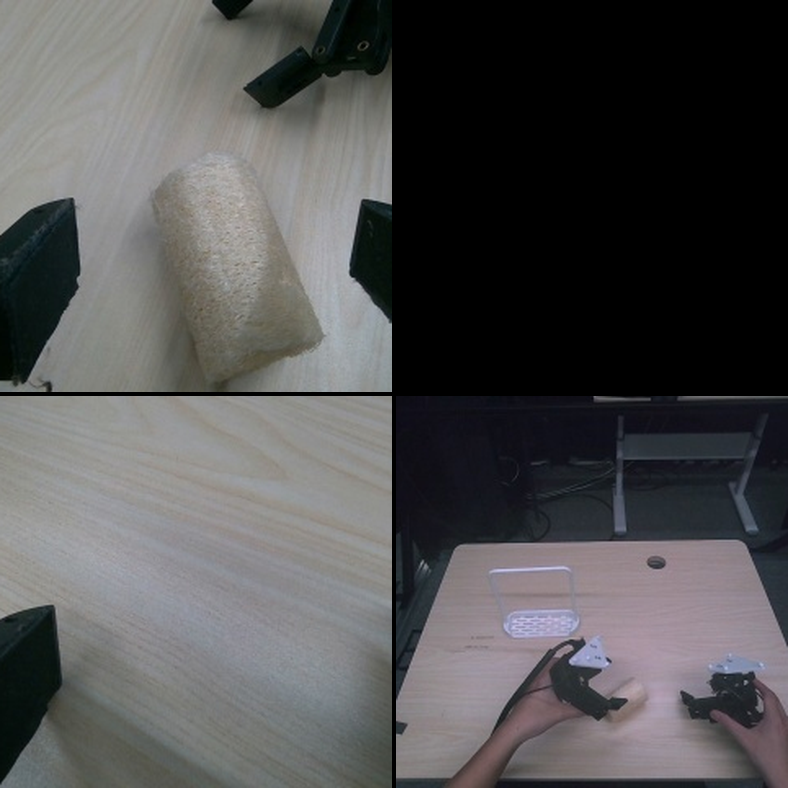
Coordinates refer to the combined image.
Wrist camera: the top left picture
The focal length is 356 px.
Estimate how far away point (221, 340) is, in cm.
12.0
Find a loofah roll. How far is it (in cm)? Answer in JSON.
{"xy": [234, 263], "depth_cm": 12.6}
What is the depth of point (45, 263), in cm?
7.8
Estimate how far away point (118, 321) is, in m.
0.161
